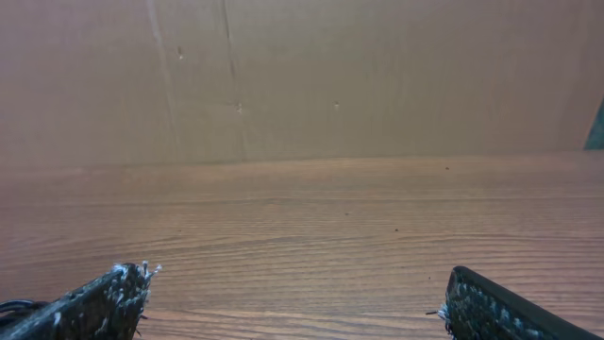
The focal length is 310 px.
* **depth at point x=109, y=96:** 62.4 cm
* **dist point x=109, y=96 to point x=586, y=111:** 91.5 cm
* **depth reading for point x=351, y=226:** 41.8 cm
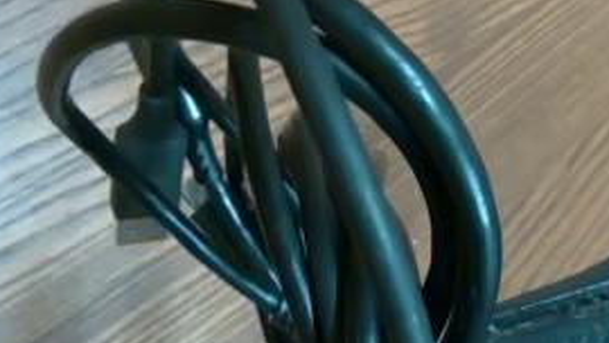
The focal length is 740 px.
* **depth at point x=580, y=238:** 44.8 cm
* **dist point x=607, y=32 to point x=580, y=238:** 15.2 cm
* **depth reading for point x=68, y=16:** 31.8 cm
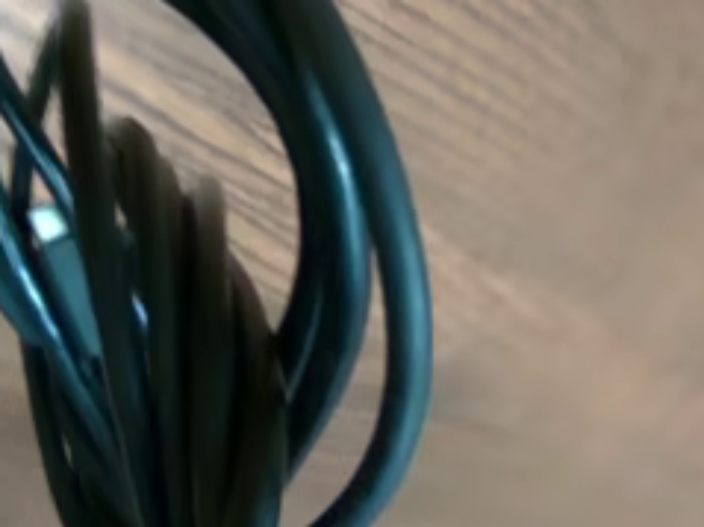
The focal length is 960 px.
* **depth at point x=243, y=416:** 9.0 cm
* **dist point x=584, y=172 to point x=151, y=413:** 40.8 cm
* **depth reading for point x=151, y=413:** 8.9 cm
